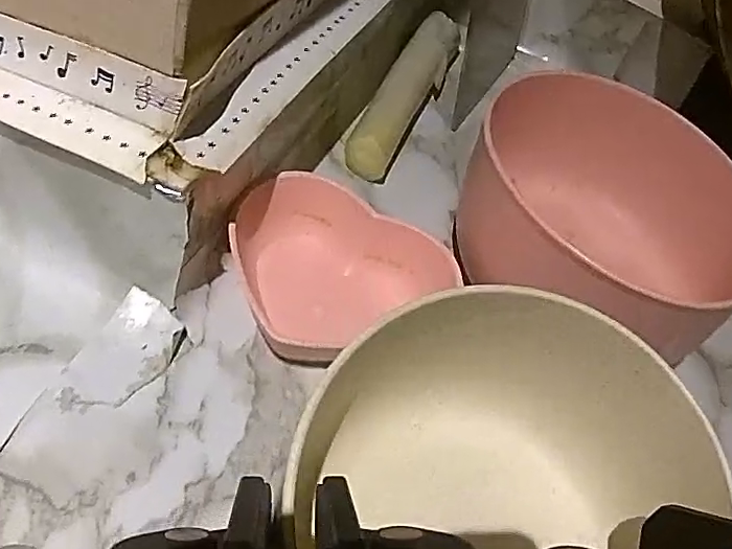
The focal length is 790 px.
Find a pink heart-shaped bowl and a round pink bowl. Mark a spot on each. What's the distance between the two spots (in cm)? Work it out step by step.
Pink heart-shaped bowl: pixel (326, 266), depth ≈ 26.2 cm
Round pink bowl: pixel (593, 195), depth ≈ 29.5 cm
Offset across the image ≈ 11.3 cm
Depth offset = 29.5 - 26.2 = 3.3 cm
Straight-line distance = √(offset across the image² + depth offset²) = √(11.3² + 3.3²) = 11.8 cm
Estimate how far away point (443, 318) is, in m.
0.182
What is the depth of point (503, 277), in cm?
24.0
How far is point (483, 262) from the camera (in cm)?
24.6
